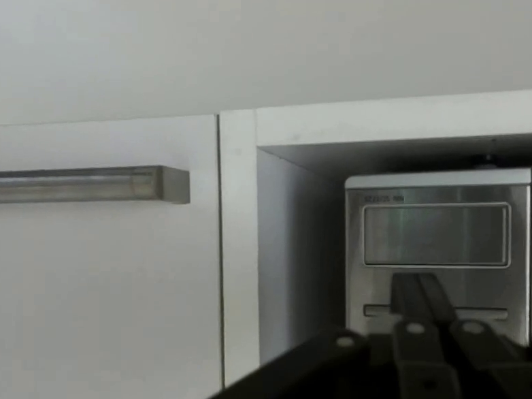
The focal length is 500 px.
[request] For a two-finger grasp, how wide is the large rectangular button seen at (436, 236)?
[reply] about 3.0 centimetres
